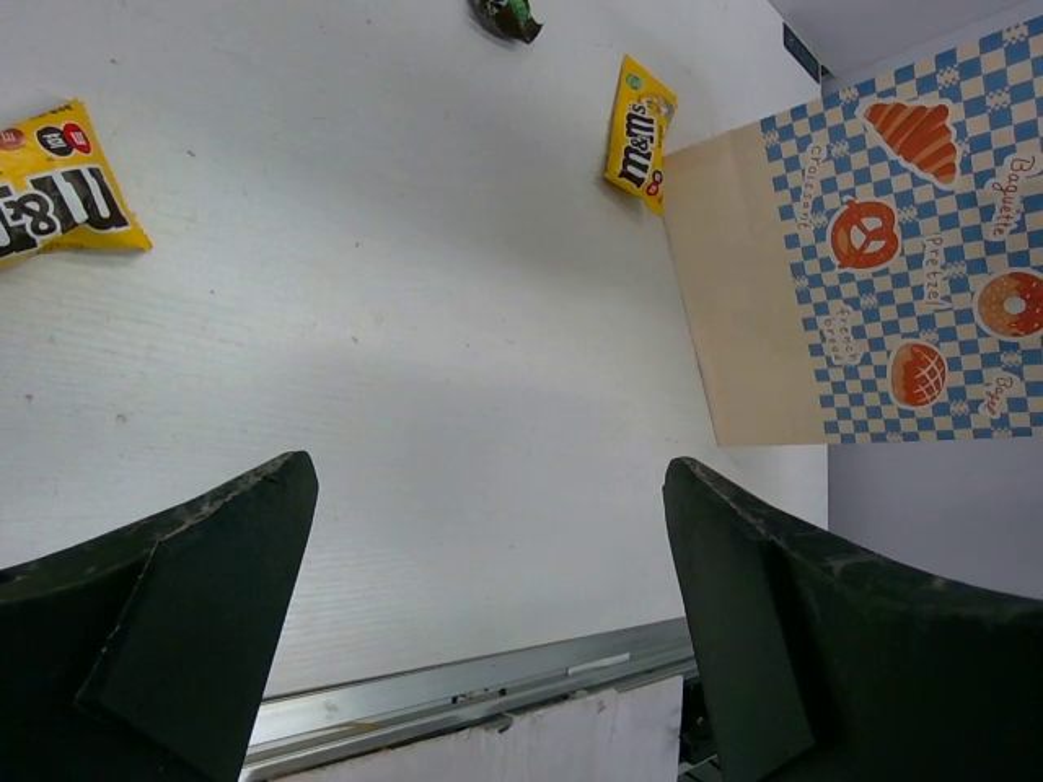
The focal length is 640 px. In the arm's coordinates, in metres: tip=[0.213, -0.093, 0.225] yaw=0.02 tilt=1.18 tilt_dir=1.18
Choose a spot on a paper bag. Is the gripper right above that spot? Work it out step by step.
Paper bag: at (856, 235)
Where the gripper would land: (188, 473)
Gap right in the image ≈ 0.408 m
Gap up in the image ≈ 0.180 m
Image right, in the arm's axes = (cos(yaw), sin(yaw)) = (cos(0.02), sin(0.02)) = (1.000, 0.020)
Image up, in the arm's axes = (-sin(yaw), cos(yaw)) = (-0.020, 1.000)
Move = gap right × image right + gap up × image up = 0.408 × (1.000, 0.020) + 0.180 × (-0.020, 1.000) = (0.404, 0.188) m
Goal = tip + move = (0.213, -0.093) + (0.404, 0.188) = (0.617, 0.095) m
Length of the move = √(0.404² + 0.188²) = 0.446 m
Lined up (within 0.02 m)? 0.446 ≥ 0.02, so no
